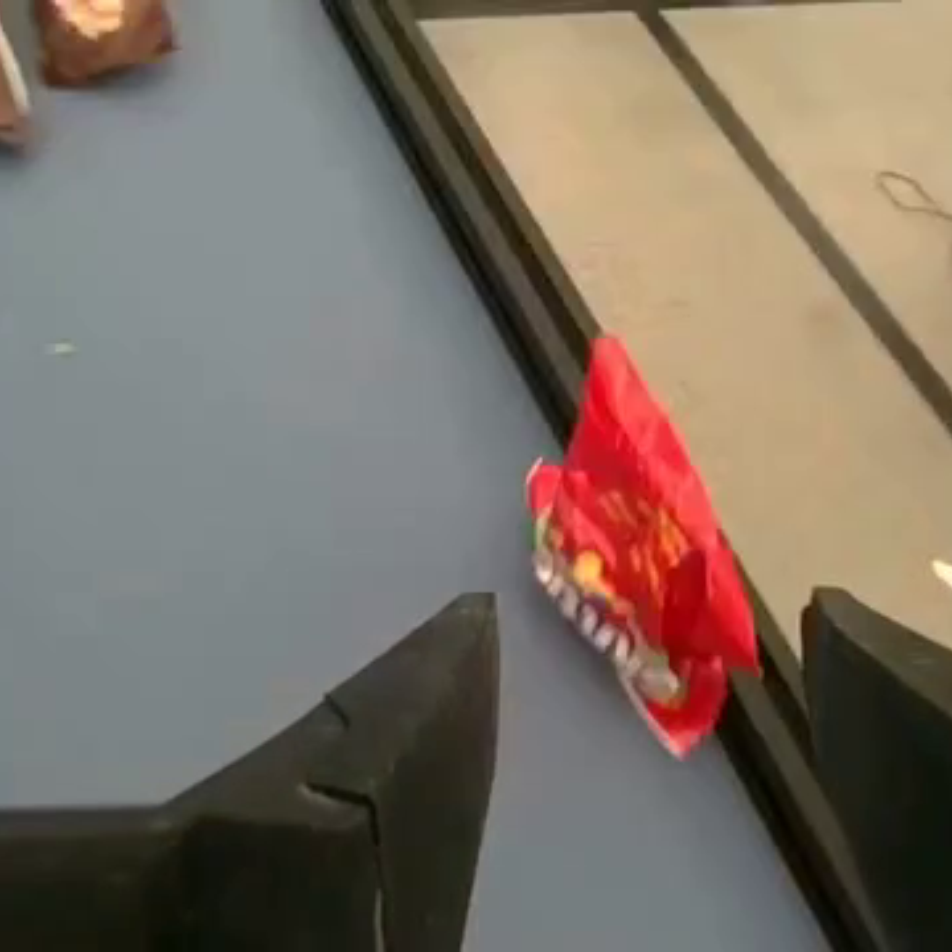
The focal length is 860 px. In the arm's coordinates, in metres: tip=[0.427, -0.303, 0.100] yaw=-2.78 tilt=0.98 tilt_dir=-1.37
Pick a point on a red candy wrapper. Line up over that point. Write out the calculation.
Red candy wrapper: at (635, 572)
Going straight down, the gripper lands at: (512, 807)
Offset right in the picture ≈ 0.017 m
Offset up in the picture ≈ 0.040 m
Picture right, in the arm's axes = (cos(yaw), sin(yaw)) = (cos(-2.78), sin(-2.78)) = (-0.935, -0.354)
Picture up, in the arm's axes = (-sin(yaw), cos(yaw)) = (0.354, -0.935)
Move = offset right × picture right + offset up × picture up = 0.017 × (-0.935, -0.354) + 0.040 × (0.354, -0.935) = (-0.002, -0.043) m
New position = tip + move = (0.427, -0.303) + (-0.002, -0.043) = (0.425, -0.346) m
Length of the move = √((-0.002)² + (-0.043)²) = 0.043 m
Lined up before moving (within 0.02 m)? 0.043 ≥ 0.02, so no
